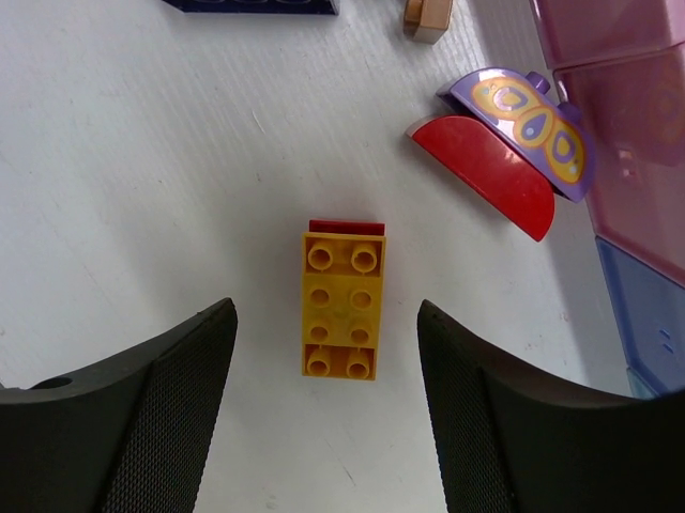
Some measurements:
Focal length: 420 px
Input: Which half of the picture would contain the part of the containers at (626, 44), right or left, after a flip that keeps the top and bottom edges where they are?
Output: left
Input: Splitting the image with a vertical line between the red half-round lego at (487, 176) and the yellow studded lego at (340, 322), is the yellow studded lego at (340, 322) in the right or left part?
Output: left
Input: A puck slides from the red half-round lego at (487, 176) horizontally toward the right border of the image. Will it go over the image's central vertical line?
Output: no
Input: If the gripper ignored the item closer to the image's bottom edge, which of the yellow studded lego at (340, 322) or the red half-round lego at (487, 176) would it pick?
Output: the red half-round lego
